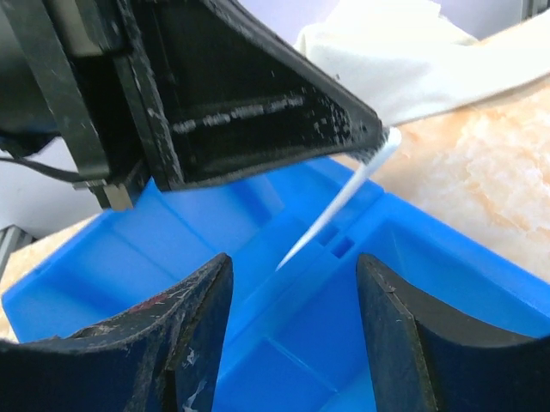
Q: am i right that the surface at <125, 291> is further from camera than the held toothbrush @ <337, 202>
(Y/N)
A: Y
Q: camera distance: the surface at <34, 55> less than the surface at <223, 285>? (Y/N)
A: Y
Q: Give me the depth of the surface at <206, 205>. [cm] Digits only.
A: 30.1
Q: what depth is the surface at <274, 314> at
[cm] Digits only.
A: 16.4
